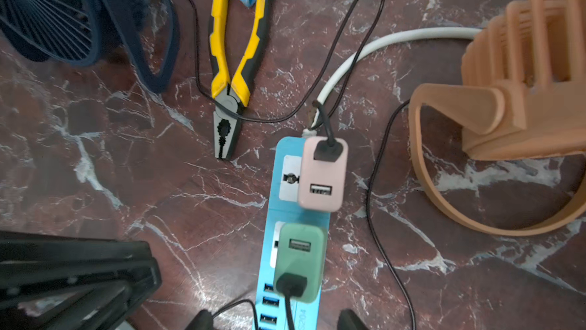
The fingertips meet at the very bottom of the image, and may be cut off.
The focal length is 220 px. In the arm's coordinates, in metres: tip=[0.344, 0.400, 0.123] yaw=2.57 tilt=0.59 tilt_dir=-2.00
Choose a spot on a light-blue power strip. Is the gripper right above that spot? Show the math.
Light-blue power strip: pixel (285, 211)
Where the gripper would land: (280, 301)
Gap right in the picture ≈ 0.000 m
Gap up in the picture ≈ 0.048 m
Picture right, in the arm's axes = (cos(yaw), sin(yaw)) = (cos(2.57), sin(2.57)) = (-0.841, 0.541)
Picture up, in the arm's axes = (-sin(yaw), cos(yaw)) = (-0.541, -0.841)
Move = gap right * picture right + gap up * picture up = 0.000 * (-0.841, 0.541) + 0.048 * (-0.541, -0.841) = (-0.026, -0.040) m
New position = tip + move = (0.344, 0.400) + (-0.026, -0.040) = (0.318, 0.360) m
Length of the move = sqrt((-0.026)^2 + (-0.040)^2) = 0.048 m
Lined up (within 0.02 m)? 0.048 >= 0.02, so no
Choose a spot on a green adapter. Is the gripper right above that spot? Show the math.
Green adapter: pixel (303, 240)
Where the gripper would land: (280, 301)
Gap right in the picture ≈ 0.013 m
Gap up in the picture ≈ 0.030 m
Picture right, in the arm's axes = (cos(yaw), sin(yaw)) = (cos(2.57), sin(2.57)) = (-0.841, 0.541)
Picture up, in the arm's axes = (-sin(yaw), cos(yaw)) = (-0.541, -0.841)
Move = gap right * picture right + gap up * picture up = 0.013 * (-0.841, 0.541) + 0.030 * (-0.541, -0.841) = (-0.027, -0.018) m
New position = tip + move = (0.344, 0.400) + (-0.027, -0.018) = (0.317, 0.382) m
Length of the move = sqrt((-0.027)^2 + (-0.018)^2) = 0.032 m
Lined up (within 0.02 m)? 0.032 >= 0.02, so no
